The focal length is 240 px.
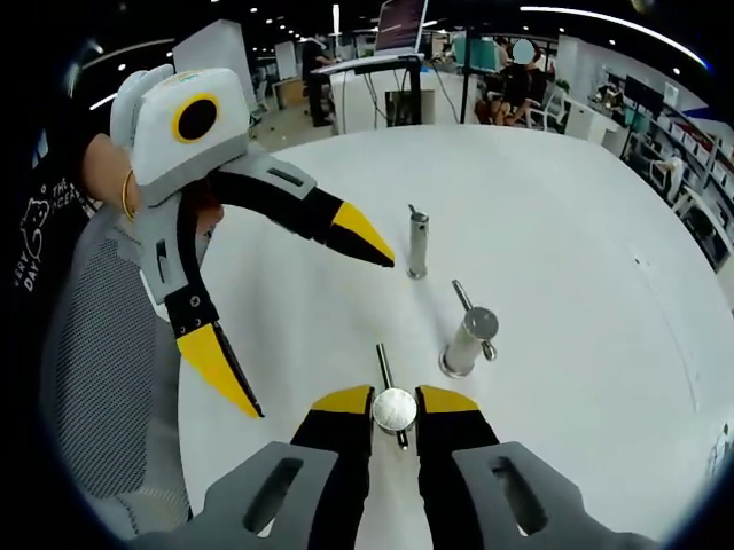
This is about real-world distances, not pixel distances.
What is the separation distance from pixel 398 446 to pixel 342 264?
165mm

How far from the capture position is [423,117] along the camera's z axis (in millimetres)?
1698

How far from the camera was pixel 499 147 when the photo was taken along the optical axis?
39.5cm

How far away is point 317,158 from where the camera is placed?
385 millimetres

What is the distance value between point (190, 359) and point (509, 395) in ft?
0.643

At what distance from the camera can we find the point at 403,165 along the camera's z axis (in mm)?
343

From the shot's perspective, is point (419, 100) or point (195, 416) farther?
point (419, 100)

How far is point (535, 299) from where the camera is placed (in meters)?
0.190

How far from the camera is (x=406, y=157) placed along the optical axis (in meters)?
0.362

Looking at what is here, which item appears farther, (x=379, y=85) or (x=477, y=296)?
(x=379, y=85)

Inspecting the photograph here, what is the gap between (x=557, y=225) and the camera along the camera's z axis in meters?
0.250

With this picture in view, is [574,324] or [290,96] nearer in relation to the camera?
[574,324]

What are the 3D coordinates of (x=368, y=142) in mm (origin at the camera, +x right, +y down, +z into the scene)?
(-26, -263, 413)

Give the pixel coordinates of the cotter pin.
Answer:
(381, 364)

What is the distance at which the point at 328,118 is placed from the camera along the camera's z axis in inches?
110.55

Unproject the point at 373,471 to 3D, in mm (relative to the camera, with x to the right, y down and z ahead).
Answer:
(-6, 125, 122)

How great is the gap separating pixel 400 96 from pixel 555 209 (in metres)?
2.165

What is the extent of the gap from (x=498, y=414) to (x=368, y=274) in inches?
6.26
